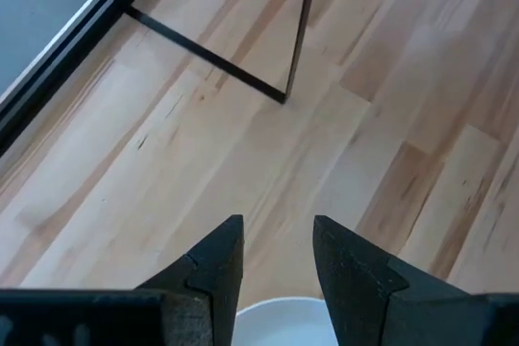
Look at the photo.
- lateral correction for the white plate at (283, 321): right
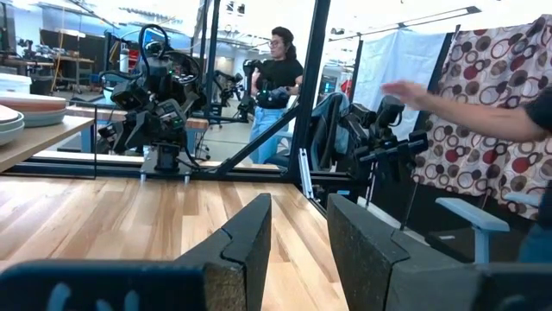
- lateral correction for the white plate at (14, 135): left
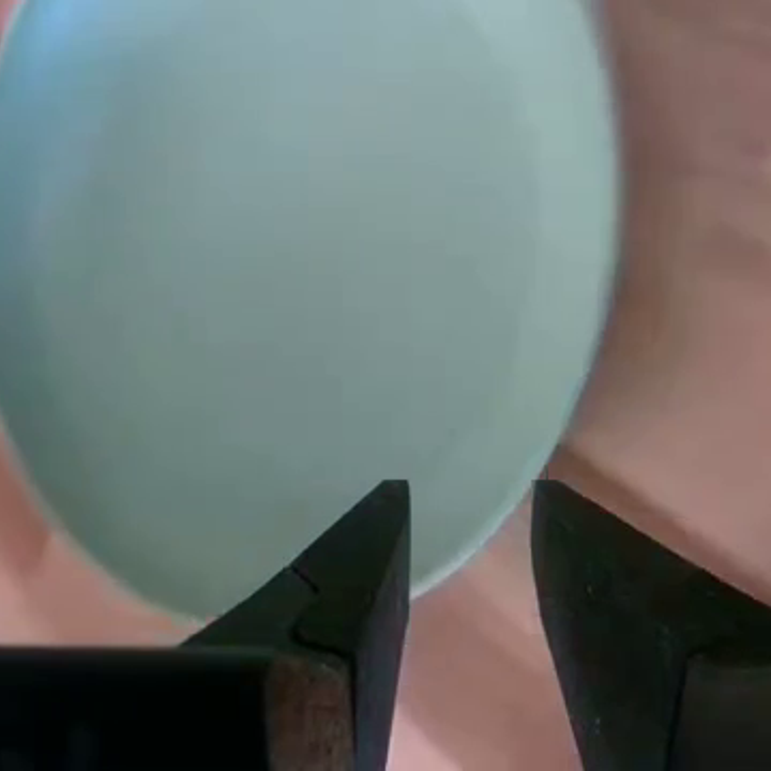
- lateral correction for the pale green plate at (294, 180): left
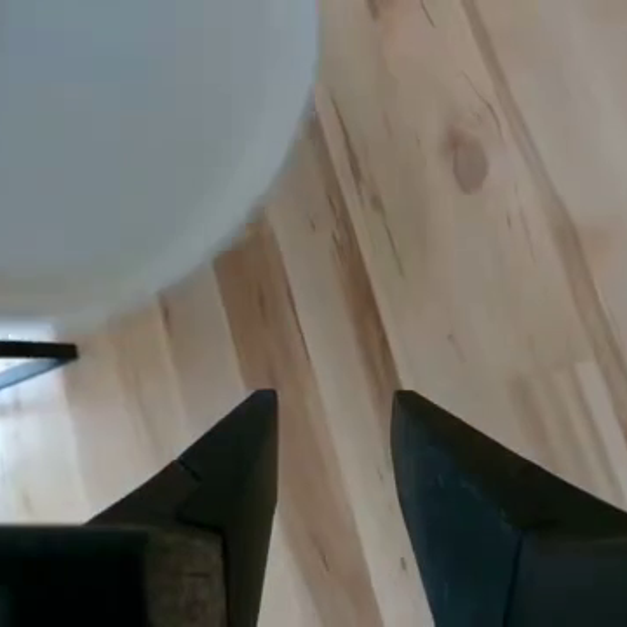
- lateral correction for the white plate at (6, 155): left
